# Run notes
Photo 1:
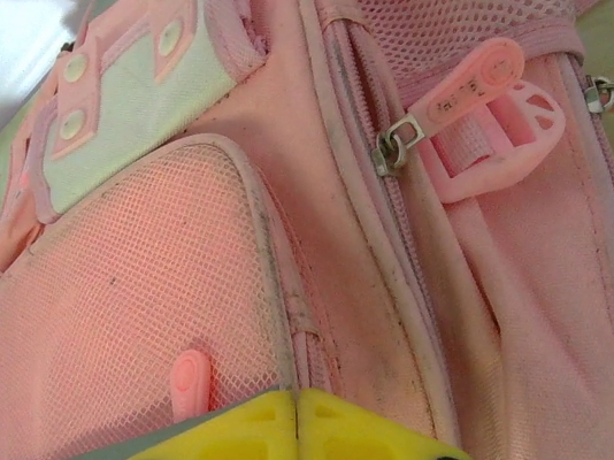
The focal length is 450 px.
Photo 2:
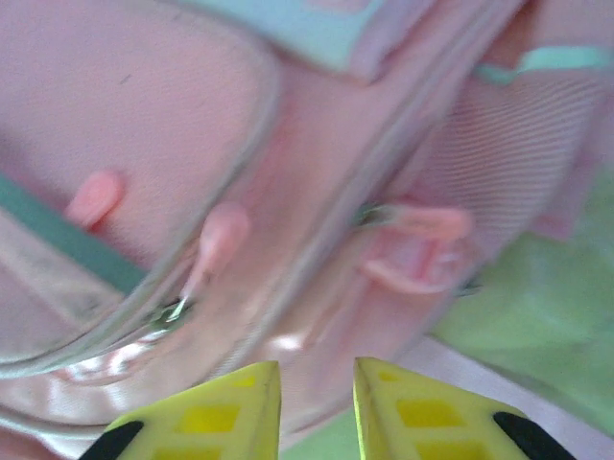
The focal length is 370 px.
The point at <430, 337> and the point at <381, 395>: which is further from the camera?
The point at <430, 337>, it's more distant.
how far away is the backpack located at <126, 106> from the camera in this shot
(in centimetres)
Maybe 15.5 cm.
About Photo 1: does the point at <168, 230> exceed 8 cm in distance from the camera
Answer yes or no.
Yes.
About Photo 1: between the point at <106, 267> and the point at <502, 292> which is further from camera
The point at <106, 267> is the farther one.
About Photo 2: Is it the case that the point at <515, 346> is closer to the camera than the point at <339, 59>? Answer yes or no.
No.
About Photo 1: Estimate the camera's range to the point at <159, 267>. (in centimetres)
It's about 13.6 cm away.
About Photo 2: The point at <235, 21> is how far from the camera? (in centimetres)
The point at <235, 21> sits about 15.2 cm away.
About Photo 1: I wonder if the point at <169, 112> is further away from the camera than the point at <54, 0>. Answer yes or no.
No.
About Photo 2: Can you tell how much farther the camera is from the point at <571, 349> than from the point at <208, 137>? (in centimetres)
By about 4.4 cm.
